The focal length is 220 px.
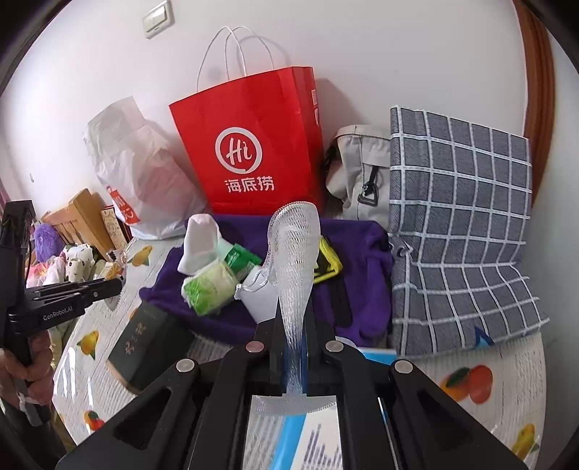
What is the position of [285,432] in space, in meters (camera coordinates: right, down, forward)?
(-0.007, 0.158, 0.138)

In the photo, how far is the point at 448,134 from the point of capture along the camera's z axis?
21.6cm

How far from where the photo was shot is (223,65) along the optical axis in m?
0.321

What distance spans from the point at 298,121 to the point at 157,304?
338mm

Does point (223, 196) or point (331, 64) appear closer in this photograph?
point (331, 64)

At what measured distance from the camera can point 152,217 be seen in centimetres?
38.8

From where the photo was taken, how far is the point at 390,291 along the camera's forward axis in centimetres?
25.3

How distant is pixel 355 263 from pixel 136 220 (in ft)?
1.435

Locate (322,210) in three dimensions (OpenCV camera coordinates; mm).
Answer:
(53, -65, 415)

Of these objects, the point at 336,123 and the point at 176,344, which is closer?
the point at 176,344

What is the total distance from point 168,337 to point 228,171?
0.283m

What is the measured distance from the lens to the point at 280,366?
0.070 m

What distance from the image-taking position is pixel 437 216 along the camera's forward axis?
24.6 cm

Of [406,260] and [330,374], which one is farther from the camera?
[406,260]

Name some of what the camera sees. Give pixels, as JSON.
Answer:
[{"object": "clear mesh bag", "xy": [295, 250]}]

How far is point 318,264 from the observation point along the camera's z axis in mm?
309

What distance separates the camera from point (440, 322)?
0.697ft

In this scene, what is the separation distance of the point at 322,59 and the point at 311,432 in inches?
20.18
